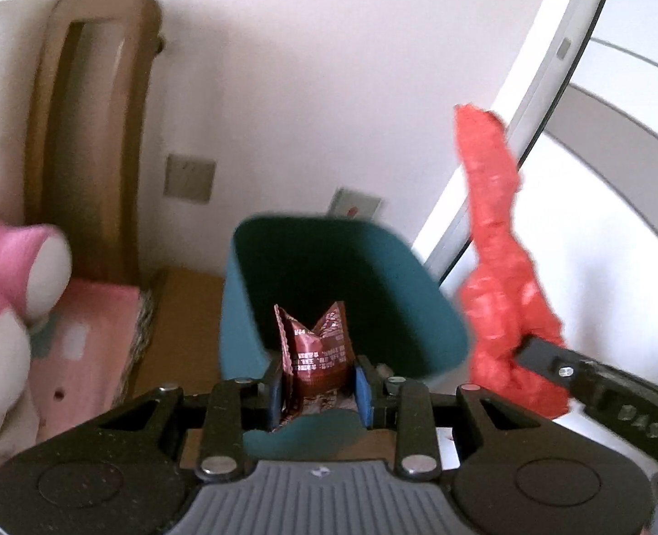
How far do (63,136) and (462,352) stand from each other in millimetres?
529

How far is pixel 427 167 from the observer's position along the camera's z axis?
1.782 feet

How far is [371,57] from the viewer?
0.40 metres

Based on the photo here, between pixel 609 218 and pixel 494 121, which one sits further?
pixel 609 218

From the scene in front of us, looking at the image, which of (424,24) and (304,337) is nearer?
(304,337)

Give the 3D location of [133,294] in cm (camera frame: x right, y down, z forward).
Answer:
(-30.6, 3.9, 47.8)

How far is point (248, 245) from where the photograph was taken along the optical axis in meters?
0.35

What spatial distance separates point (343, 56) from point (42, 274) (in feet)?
1.57

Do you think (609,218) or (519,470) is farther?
(609,218)

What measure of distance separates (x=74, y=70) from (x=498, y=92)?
0.59m

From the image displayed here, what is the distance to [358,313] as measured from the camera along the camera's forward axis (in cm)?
49.0

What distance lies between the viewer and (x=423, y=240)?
2.107 ft

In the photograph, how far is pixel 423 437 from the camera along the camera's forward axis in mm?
66

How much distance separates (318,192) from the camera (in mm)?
545

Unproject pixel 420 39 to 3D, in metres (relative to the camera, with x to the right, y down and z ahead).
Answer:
(0.128, -0.317, 0.391)

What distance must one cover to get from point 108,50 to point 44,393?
43.8 centimetres

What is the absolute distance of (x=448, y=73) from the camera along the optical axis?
16.90 inches

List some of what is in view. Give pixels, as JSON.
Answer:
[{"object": "teal bin", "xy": [250, 298]}]
